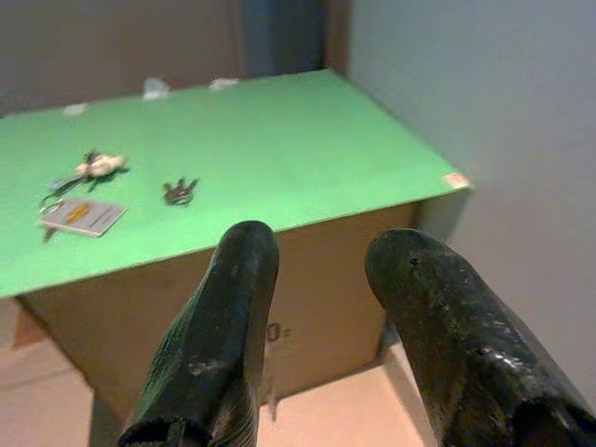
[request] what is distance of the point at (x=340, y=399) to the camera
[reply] 0.791 m
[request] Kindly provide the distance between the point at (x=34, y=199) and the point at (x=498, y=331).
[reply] 0.525 m
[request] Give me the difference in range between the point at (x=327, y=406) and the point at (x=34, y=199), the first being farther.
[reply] 0.330 m
